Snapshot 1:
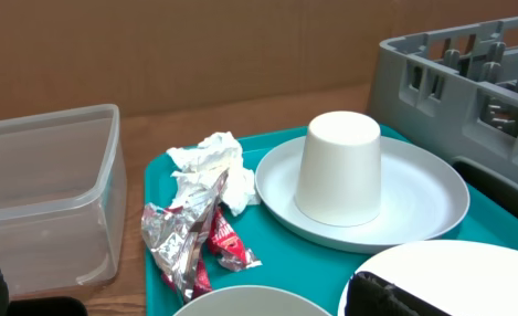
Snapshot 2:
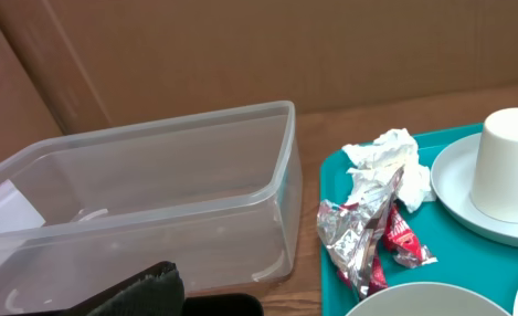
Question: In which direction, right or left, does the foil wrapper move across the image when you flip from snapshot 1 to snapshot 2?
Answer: right

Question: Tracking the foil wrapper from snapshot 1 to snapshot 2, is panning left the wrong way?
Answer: yes

